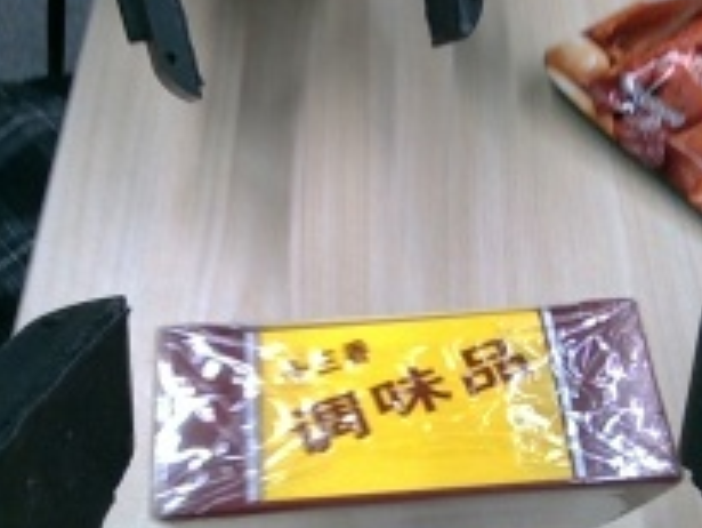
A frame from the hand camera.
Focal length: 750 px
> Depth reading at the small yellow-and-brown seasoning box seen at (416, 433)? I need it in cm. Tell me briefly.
Looks like 7.6 cm.
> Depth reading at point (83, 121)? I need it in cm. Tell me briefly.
Looks like 25.5 cm.
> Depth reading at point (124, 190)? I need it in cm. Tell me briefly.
Looks like 24.3 cm.
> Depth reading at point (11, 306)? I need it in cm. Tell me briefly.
Looks like 27.3 cm.
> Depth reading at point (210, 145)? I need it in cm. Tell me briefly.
Looks like 25.2 cm.
